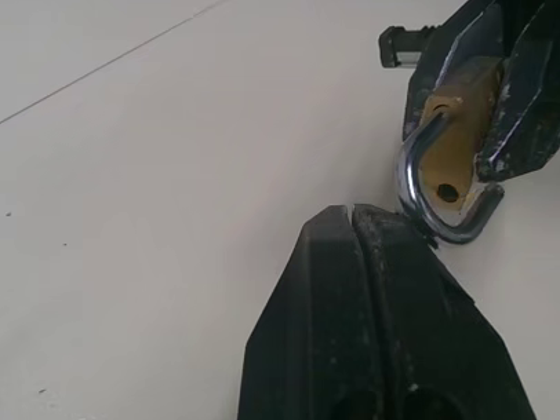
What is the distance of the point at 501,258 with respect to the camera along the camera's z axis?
0.778 feet

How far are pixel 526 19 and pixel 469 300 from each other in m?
0.11

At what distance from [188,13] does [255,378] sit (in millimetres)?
398

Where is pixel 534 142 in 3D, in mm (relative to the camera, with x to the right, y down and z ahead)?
(54, -14, 112)

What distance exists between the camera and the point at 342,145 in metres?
0.29

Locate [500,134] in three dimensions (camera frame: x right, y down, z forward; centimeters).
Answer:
(4.5, -1.6, 10.9)

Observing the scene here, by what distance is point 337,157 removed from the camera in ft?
0.94

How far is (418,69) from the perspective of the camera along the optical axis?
0.442 feet

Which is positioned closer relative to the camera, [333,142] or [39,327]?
[39,327]

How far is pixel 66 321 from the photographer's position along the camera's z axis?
190 millimetres

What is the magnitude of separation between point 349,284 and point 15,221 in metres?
0.20

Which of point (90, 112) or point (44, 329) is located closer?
point (44, 329)

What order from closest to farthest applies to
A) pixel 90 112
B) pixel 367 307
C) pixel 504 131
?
pixel 367 307 < pixel 504 131 < pixel 90 112

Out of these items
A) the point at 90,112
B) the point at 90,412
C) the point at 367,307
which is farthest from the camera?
the point at 90,112

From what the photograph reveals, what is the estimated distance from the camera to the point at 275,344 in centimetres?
6.6

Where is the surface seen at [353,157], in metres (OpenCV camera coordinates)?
(0.039, -0.028, 0.286)

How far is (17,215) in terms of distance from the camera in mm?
231

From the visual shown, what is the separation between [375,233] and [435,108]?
4.7cm

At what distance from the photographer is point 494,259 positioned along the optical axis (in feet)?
0.77

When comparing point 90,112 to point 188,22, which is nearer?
point 90,112

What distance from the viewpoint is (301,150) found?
28.7cm

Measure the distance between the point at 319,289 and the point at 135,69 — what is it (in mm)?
302
